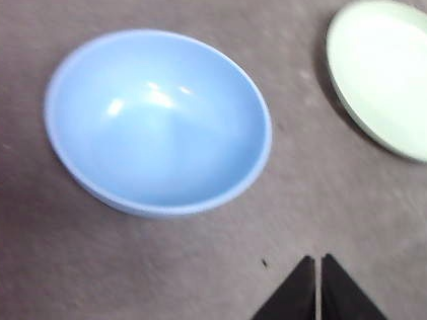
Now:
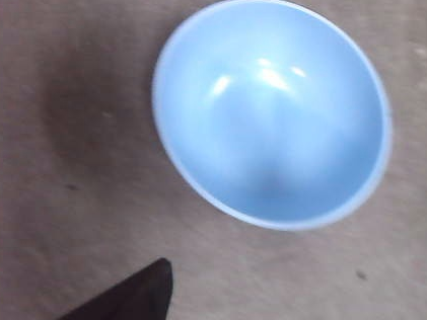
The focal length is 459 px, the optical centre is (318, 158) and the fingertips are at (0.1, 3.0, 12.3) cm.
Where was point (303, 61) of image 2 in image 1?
[189, 81]
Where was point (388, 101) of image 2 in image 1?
[268, 109]
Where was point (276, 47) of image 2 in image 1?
[163, 71]
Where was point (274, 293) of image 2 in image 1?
[180, 287]
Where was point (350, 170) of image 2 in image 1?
[240, 167]
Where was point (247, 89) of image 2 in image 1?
[140, 110]
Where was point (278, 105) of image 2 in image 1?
[169, 122]
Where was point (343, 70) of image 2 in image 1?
[226, 86]
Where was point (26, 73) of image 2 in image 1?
out of view
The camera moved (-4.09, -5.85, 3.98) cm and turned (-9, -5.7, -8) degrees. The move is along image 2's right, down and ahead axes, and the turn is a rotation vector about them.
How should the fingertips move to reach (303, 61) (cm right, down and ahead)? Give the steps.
Same point in image 1: (189, 81)
Lens distortion: small
With the camera's turn undone = (189, 81) rotated by (9, 5.7, 8) degrees = (250, -8)
Disparity in y = -8 - 61 = -69 px
Pixels from centre = -8 - 158 = -166 px
Depth = (focal length * move down - pixels from centre * move ahead) / disparity = (459 * (-5.85) - (-166) * 3.98) / (-69) = (-2685.15 - (-660.68)) / (-69) = -2024.47 / (-69) = 29.3 cm
Right of the camera = (x - centre x) * depth / focal length = (303 - 318) * 29.3 / 459 = -1.0 cm
Down from the camera = (y - centre y) * depth / focal length = (61 - 158) * 29.3 / 459 = -6.2 cm
From the fingertips = (right, down, depth) - fingertips = (-1.0, -6.2, 29.3) - (0.1, 3.0, 12.3) = (-1.1, -9.2, 17.0) cm
Between the fingers? no
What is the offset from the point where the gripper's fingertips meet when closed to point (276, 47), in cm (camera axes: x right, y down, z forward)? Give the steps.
Same point in image 1: (163, 71)
Lens distortion: small
With the camera's turn undone = (163, 71) rotated by (9, 5.7, 8) degrees = (225, -21)
Disparity in y = -21 - 47 = -68 px
Pixels from centre = -21 - 158 = -179 px
Depth = (focal length * move down - pixels from centre * move ahead) / disparity = (459 * (-5.85) - (-179) * 3.98) / (-68) = (-2685.15 - (-712.42)) / (-68) = -1972.73 / (-68) = 29.0 cm
Right of the camera = (x - centre x) * depth / focal length = (276 - 318) * 29.0 / 459 = -2.7 cm
Down from the camera = (y - centre y) * depth / focal length = (47 - 158) * 29.0 / 459 = -7.0 cm
From the fingertips = (right, down, depth) - fingertips = (-2.7, -7.0, 29.0) - (0.1, 3.0, 12.3) = (-2.8, -10.0, 16.7) cm
Between the fingers? no
